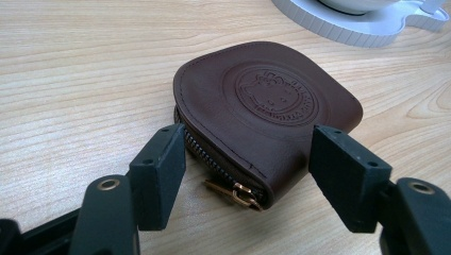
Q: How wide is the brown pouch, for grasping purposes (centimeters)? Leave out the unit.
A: 8.3
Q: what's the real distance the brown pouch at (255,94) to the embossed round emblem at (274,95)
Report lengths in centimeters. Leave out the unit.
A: 1.2
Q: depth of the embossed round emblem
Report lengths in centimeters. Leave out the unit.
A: 13.1
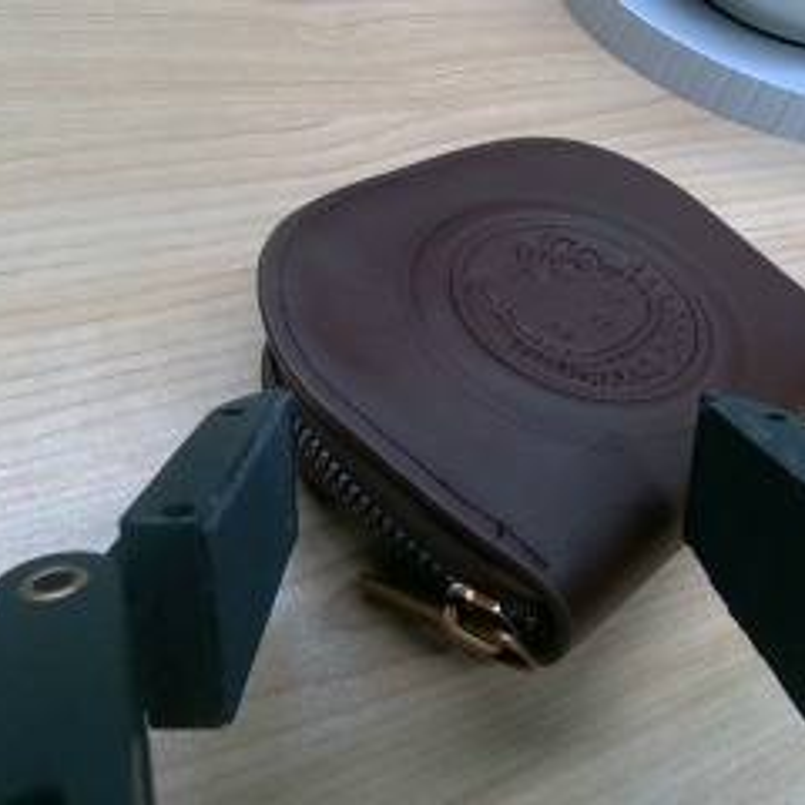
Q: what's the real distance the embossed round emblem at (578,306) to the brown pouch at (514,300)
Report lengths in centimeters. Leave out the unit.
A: 1.2
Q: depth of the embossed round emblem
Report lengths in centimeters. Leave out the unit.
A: 13.2
